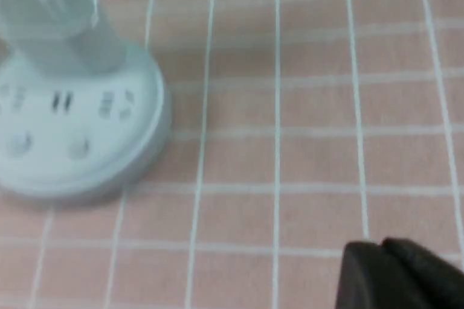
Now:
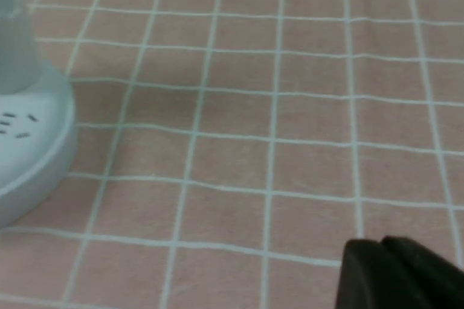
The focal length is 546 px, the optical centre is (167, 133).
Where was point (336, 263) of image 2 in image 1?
[428, 195]
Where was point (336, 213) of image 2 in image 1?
[426, 146]
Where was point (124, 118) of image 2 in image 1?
[208, 81]
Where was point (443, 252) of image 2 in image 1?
out of view
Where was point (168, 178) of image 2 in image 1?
[262, 131]
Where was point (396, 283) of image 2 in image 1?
on the gripper
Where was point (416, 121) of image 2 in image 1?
out of view
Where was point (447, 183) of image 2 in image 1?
out of view
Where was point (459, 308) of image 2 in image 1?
on the gripper
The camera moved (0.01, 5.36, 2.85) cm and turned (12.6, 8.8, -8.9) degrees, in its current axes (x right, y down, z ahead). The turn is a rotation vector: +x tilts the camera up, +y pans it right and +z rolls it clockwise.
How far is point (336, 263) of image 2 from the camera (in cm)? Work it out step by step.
Match in image 1: (428, 195)
Lens distortion: small
Corrected for the turn = (428, 195) rotated by (-12.6, -8.8, 8.9) degrees = (321, 348)
Shift in y = 348 - 263 = 85 px
Pixels from centre = 348 - 133 = 215 px
Depth = (focal length * move down - pixels from centre * move ahead) / shift = (546 * 5.36 - 215 * 2.85) / 85 = (2926.56 - 612.75) / 85 = 2313.81 / 85 = 27.2 cm
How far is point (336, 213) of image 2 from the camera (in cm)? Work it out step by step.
Match in image 1: (426, 146)
Lens distortion: small
Corrected for the turn = (426, 146) rotated by (-12.6, -8.8, 8.9) degrees = (323, 297)
Shift in y = 297 - 213 = 84 px
Pixels from centre = 297 - 133 = 164 px
Depth = (focal length * move down - pixels from centre * move ahead) / shift = (546 * 5.36 - 164 * 2.85) / 84 = (2926.56 - 467.4) / 84 = 2459.16 / 84 = 29.3 cm
